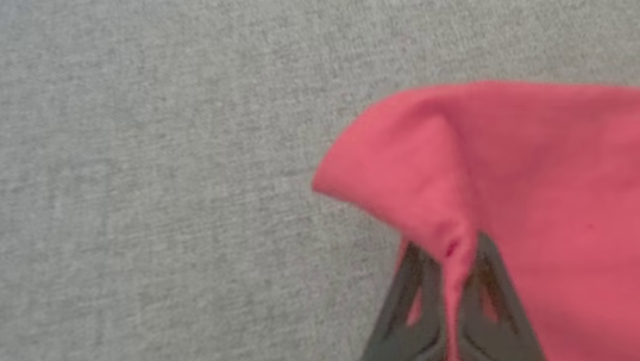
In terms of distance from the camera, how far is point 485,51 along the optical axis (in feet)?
0.495

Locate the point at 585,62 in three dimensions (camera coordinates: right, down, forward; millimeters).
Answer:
(69, -31, 142)

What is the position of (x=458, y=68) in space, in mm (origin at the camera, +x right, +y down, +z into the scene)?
(36, -29, 150)

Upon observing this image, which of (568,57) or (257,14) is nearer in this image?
(568,57)

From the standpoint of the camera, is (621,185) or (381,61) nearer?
(621,185)

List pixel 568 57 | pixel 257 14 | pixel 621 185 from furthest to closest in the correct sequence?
pixel 257 14 → pixel 568 57 → pixel 621 185

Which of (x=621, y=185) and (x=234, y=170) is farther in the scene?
(x=234, y=170)

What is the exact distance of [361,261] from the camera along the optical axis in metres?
0.128

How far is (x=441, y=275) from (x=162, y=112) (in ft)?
0.325

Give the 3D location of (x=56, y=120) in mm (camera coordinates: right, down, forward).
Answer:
(-66, -15, 167)

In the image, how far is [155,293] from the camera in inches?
5.32

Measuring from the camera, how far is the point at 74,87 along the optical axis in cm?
17.2

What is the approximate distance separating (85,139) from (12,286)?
0.039 m

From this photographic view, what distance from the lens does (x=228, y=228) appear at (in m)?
0.139

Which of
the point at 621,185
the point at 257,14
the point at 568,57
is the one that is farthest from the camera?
the point at 257,14

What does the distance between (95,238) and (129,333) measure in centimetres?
2.5

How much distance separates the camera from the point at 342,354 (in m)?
0.119

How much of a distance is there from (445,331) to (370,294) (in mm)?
47

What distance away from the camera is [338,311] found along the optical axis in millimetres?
124

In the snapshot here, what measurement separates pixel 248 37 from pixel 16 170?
67 mm

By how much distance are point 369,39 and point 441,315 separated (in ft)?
0.325

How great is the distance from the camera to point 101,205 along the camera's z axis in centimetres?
15.0

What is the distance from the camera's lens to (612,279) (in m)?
0.110
